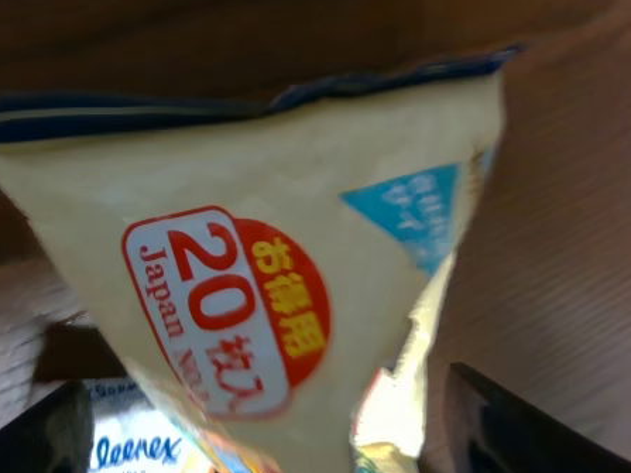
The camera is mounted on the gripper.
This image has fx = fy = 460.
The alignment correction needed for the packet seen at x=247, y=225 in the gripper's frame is 0.001 metres left and 0.039 metres up.
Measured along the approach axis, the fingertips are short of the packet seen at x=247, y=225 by 0.008 metres.
